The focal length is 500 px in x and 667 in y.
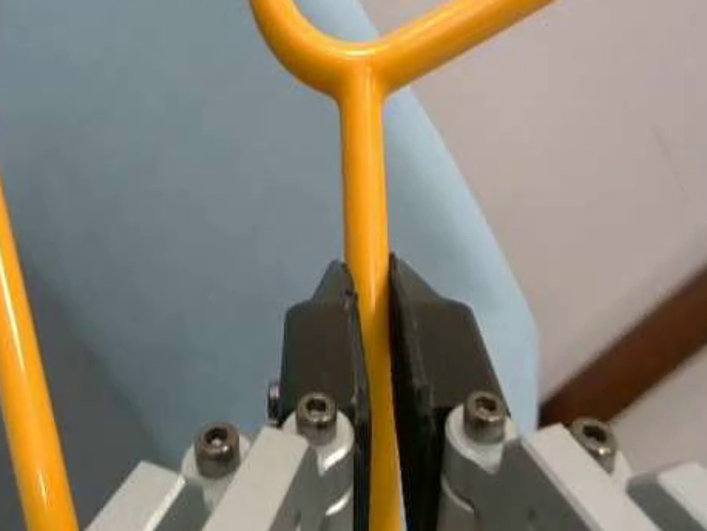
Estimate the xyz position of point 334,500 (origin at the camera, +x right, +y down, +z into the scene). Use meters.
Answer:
(-0.003, 0.030, 0.084)

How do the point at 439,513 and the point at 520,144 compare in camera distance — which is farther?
the point at 520,144

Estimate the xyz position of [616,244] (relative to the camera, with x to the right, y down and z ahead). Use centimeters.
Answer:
(31.0, -1.8, 61.8)

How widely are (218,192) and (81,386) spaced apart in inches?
7.67

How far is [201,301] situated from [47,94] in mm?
210

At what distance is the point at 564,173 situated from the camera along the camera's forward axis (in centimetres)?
61.0

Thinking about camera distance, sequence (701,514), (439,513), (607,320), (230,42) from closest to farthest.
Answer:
(701,514)
(439,513)
(230,42)
(607,320)

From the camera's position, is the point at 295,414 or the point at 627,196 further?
the point at 627,196

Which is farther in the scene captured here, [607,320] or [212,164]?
[607,320]

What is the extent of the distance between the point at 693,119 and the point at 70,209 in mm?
671

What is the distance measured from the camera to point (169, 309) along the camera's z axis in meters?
0.500

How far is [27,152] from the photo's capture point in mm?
482

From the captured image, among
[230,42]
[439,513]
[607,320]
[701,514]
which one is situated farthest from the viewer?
[607,320]

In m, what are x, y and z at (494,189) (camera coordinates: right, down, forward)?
(0.167, -0.068, 0.618)

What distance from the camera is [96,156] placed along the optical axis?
0.481m

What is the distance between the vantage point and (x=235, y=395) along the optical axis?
51.2 centimetres

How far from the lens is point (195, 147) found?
47.9 cm

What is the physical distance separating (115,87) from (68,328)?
191mm

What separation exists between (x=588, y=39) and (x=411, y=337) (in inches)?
22.42

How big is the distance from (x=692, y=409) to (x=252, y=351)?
54.5 centimetres

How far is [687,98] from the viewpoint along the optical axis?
58.5 centimetres

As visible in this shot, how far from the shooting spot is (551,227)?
2.038 ft

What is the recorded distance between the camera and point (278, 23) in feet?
0.457
